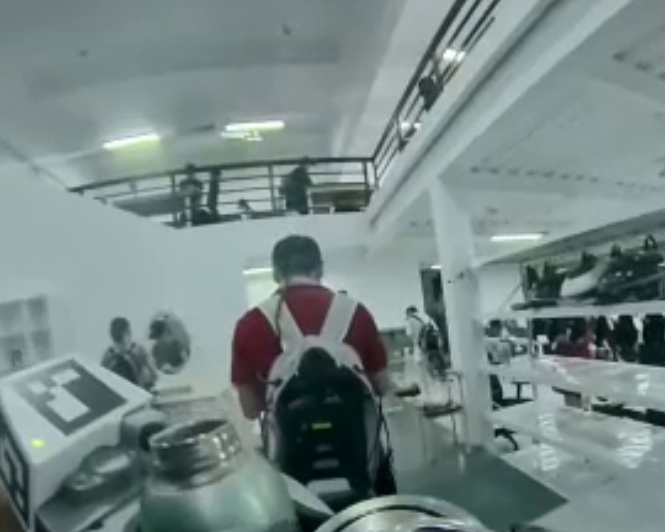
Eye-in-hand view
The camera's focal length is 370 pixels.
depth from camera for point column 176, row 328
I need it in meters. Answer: 3.609 m.
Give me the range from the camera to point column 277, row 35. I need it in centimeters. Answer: 538.1 cm.
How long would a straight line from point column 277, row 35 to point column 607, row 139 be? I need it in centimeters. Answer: 469.2 cm.
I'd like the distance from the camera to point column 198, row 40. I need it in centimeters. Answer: 523.8 cm.
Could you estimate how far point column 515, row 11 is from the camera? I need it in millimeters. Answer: 1649 mm.
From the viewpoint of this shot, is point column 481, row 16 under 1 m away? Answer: No.
